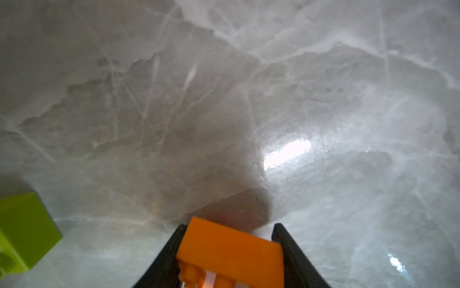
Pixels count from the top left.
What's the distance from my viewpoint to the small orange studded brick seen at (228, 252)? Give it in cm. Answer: 7.0
